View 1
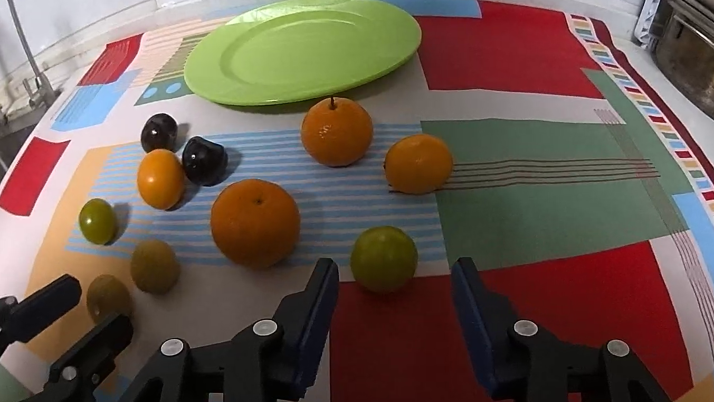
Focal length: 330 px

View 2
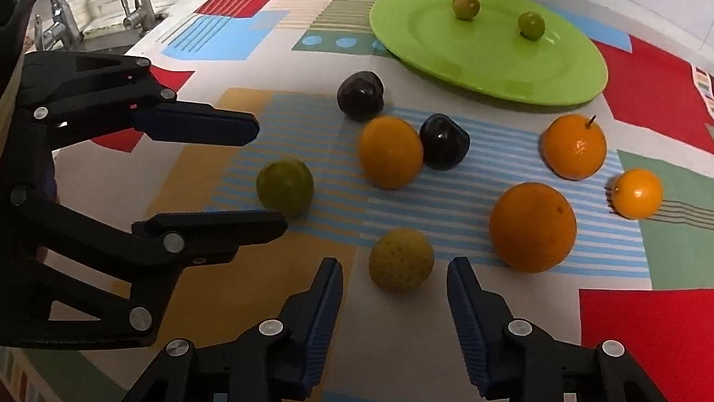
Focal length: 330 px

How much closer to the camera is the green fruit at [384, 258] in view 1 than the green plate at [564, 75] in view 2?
10.6 cm.
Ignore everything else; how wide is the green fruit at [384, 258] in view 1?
2.8 cm.
